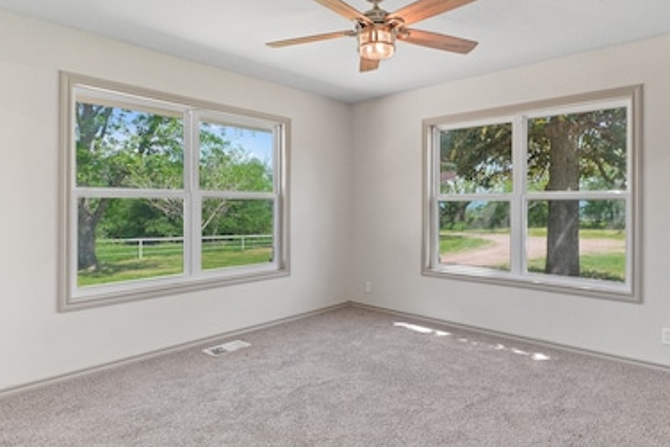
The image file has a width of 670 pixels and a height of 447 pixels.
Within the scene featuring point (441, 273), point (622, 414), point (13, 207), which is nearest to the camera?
point (622, 414)

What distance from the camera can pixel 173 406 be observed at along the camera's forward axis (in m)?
2.89

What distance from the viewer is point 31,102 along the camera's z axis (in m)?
3.18

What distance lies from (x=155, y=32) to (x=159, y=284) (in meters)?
1.91

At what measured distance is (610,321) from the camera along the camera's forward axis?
11.2 ft

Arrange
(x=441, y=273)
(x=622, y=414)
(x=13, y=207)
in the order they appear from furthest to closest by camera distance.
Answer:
(x=441, y=273) → (x=13, y=207) → (x=622, y=414)

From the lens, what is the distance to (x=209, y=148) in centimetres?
430

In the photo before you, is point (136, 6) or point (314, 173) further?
point (314, 173)

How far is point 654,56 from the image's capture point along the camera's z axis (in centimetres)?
311

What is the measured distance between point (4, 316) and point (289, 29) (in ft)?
8.36

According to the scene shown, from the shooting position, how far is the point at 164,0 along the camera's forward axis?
9.24 ft

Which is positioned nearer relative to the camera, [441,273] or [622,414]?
[622,414]

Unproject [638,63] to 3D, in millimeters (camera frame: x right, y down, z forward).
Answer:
(2231, -1176, 3183)

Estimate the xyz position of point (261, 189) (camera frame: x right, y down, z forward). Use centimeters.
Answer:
(-70, -35, 471)

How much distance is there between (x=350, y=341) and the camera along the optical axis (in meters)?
4.10

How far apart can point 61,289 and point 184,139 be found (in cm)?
148

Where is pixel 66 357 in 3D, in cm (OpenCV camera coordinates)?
(-177, 89, 340)

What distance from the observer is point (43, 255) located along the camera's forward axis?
3.29 m

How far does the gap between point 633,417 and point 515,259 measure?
178 cm

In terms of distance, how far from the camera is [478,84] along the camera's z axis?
4177 millimetres

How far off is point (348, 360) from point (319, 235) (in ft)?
5.82

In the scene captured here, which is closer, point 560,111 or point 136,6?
point 136,6

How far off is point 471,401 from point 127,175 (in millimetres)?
2980
